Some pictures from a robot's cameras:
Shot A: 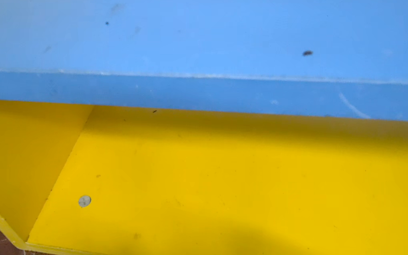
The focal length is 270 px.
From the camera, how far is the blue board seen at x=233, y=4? 11.9 cm.
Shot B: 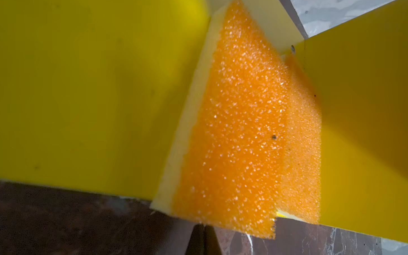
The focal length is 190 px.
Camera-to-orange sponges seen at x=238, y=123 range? 9.9 cm.
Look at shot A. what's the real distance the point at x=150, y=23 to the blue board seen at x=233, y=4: 3.6 cm.
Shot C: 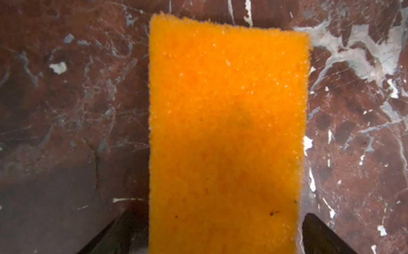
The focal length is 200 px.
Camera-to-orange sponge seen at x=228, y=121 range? 8.1 cm.
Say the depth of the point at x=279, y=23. 9.8 cm.
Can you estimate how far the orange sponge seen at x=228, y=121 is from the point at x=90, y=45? 7.0 cm.
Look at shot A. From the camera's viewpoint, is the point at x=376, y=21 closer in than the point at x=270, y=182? Yes.
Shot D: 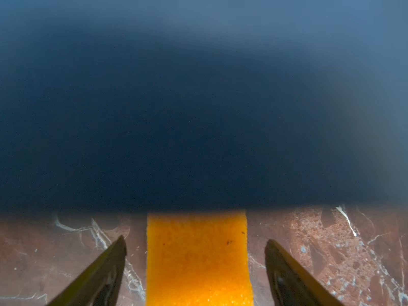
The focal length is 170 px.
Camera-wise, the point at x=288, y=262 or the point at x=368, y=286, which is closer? The point at x=288, y=262.
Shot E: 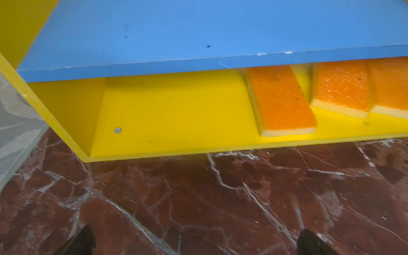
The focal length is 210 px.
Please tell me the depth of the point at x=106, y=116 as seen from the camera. 29.5 cm.
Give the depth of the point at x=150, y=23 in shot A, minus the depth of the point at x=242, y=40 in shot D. -7.8 cm.
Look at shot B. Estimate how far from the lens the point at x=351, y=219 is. 15.4 cm.
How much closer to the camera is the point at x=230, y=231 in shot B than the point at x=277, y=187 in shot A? 8.4 cm.
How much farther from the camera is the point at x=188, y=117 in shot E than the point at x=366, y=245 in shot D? 13.5 cm.
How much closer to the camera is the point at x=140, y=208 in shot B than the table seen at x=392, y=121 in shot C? 2.3 cm.
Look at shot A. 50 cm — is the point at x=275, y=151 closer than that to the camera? Yes.
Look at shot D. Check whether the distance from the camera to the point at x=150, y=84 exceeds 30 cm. No.
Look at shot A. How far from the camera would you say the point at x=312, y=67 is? 8.6 cm.
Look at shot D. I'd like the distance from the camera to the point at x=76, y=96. 15.1 cm.
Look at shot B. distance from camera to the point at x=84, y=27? 7.4 cm.
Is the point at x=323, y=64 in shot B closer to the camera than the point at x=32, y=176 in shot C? No.
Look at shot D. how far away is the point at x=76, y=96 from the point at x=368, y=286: 30.0 cm.
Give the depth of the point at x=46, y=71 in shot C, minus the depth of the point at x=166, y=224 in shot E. -14.2 cm.
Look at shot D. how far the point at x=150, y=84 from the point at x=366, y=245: 24.0 cm.
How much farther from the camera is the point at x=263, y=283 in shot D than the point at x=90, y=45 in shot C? 5.3 cm.
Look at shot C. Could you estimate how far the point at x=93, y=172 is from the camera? 9.8 cm.
